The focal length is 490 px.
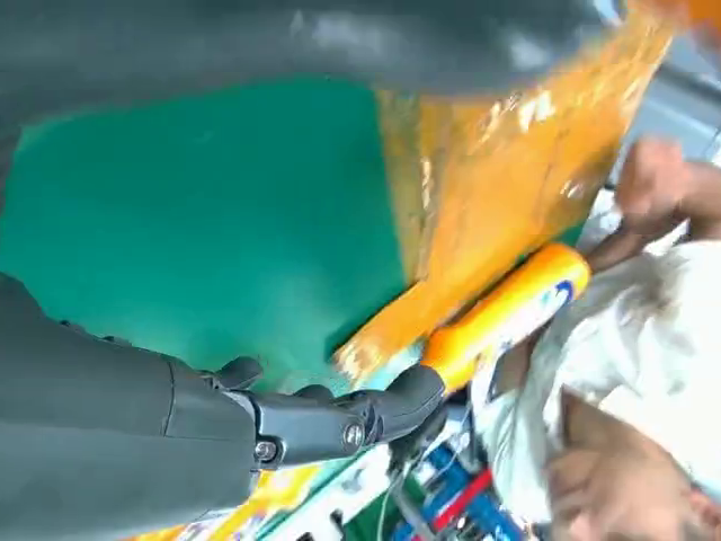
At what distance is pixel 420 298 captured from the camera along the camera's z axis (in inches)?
20.76

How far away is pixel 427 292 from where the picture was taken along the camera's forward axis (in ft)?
1.740

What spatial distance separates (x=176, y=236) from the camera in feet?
0.900

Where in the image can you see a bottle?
[508,316]

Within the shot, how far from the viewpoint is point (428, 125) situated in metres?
0.351

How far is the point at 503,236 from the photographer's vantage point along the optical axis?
0.549 meters

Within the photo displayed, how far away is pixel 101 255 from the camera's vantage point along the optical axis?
0.824ft
